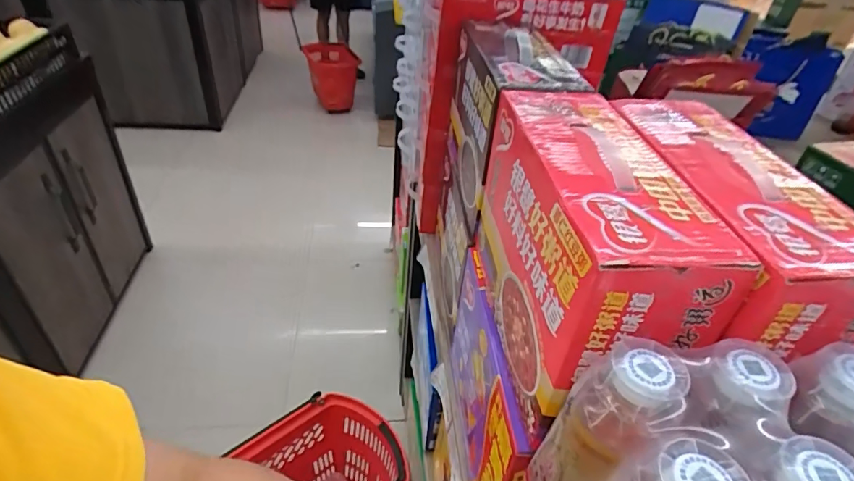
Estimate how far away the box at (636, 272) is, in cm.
44.5
